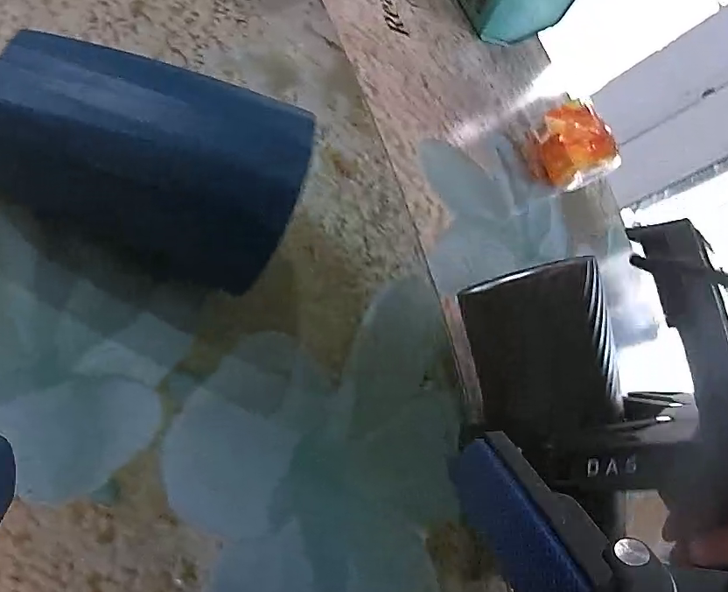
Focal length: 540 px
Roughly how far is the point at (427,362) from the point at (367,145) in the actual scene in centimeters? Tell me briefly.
The 3D distance between the point at (427,362) and the point at (367,145) comes to 12.8 centimeters.

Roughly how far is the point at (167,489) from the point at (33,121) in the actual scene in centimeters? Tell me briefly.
The 3D distance between the point at (167,489) and the point at (33,121) comes to 14.5 centimeters.

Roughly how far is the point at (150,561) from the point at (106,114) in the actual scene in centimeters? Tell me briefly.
The 3D distance between the point at (150,561) and the point at (106,114) comes to 16.6 centimeters.

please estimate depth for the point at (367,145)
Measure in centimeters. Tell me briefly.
The point at (367,145) is at a depth of 30.8 centimeters.

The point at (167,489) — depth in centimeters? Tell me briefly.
The point at (167,489) is at a depth of 19.1 centimeters.

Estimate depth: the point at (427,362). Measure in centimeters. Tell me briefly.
The range from the camera to the point at (427,362) is 29.1 centimeters.

